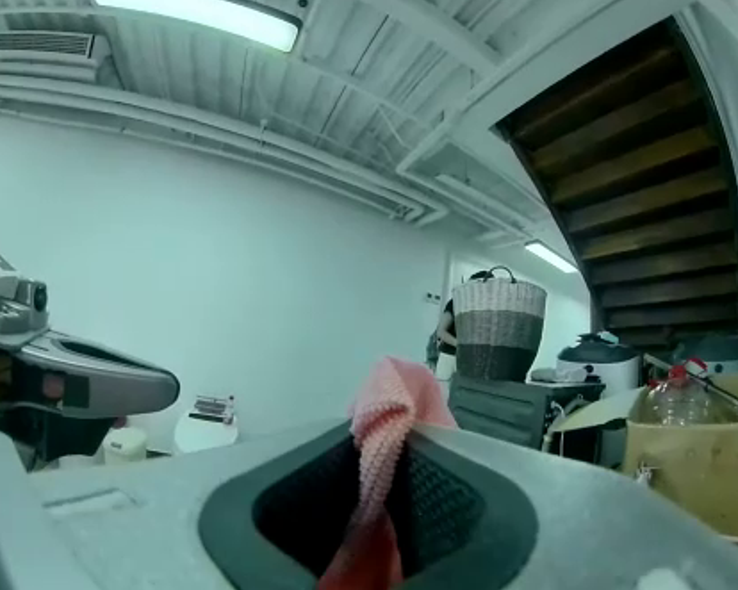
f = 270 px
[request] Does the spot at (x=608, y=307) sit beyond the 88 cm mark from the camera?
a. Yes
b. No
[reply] a
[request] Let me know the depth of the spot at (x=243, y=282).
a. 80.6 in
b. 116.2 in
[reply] a
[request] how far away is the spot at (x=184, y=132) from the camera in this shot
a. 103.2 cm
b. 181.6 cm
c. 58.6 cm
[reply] b
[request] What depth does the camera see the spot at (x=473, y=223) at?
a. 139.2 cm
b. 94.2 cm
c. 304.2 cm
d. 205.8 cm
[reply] c
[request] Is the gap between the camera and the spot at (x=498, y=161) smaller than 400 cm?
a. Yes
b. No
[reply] a
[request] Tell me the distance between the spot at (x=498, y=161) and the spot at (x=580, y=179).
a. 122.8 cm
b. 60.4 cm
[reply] b
